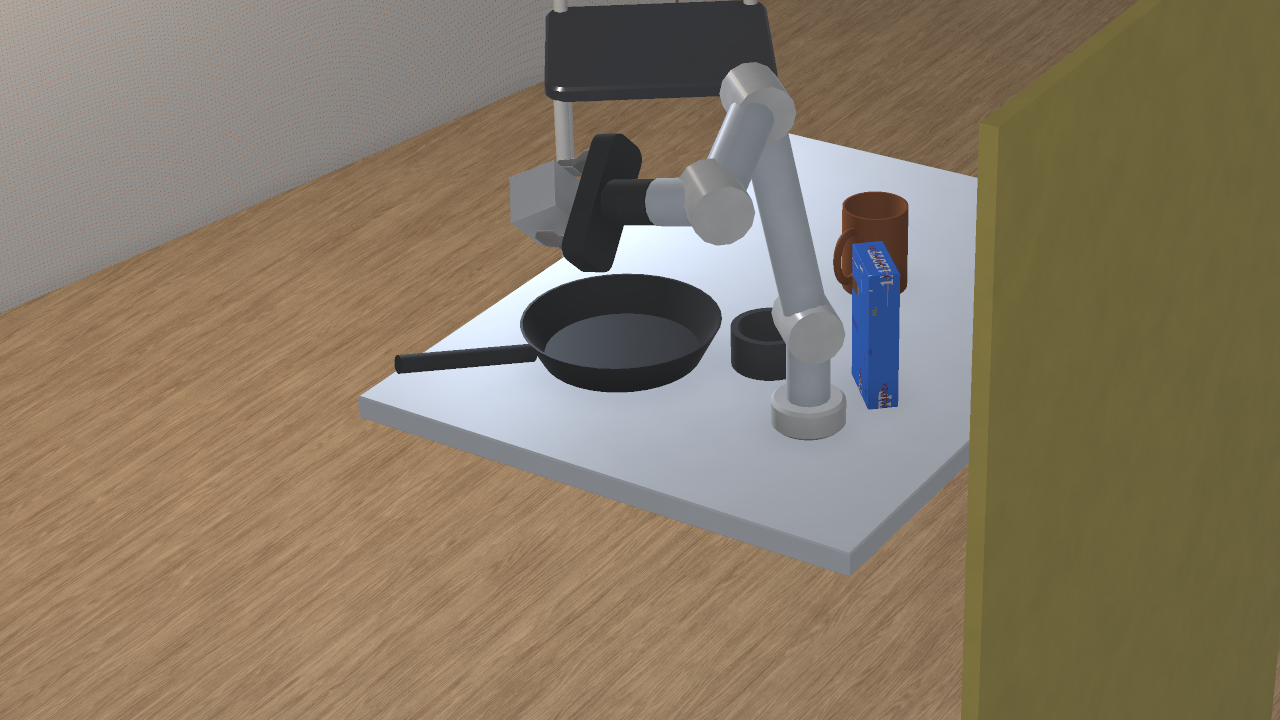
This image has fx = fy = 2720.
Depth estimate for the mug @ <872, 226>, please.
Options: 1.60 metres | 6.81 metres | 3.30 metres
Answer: 3.30 metres
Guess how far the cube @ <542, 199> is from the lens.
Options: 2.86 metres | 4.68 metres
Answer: 2.86 metres
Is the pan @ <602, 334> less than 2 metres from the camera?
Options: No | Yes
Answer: No
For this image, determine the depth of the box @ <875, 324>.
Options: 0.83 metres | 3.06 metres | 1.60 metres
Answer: 3.06 metres
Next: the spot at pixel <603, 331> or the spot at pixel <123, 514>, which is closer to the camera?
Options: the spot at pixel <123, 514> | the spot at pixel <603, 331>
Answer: the spot at pixel <603, 331>
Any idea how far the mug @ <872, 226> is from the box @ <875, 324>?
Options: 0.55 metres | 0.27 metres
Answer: 0.27 metres
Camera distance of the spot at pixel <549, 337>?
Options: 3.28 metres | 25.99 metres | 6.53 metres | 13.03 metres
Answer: 3.28 metres
